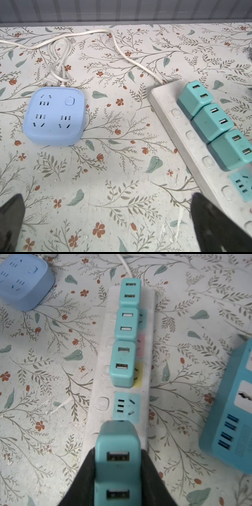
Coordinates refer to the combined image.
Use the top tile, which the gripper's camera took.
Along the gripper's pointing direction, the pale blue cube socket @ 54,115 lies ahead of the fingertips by 18.6 centimeters.
